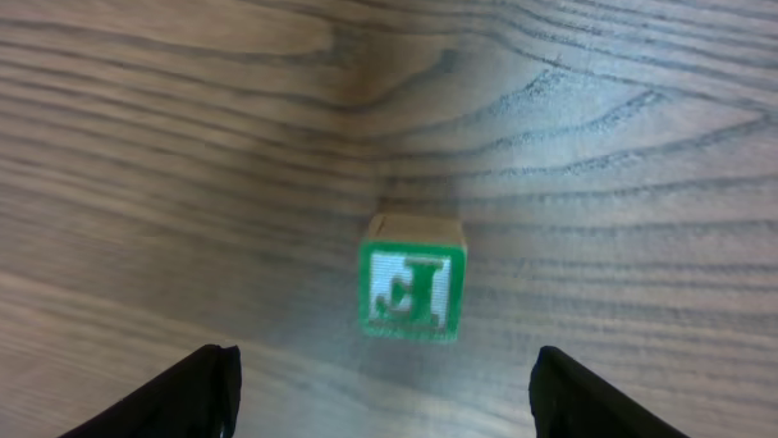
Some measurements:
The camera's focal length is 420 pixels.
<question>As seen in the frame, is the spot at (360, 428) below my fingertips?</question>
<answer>yes</answer>
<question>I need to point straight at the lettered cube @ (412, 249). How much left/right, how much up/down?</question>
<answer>right 0.5in / up 0.4in</answer>
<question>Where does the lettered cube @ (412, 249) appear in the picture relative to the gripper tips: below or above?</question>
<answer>above</answer>
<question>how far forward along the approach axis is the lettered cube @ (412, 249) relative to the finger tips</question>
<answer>~1.6in</answer>
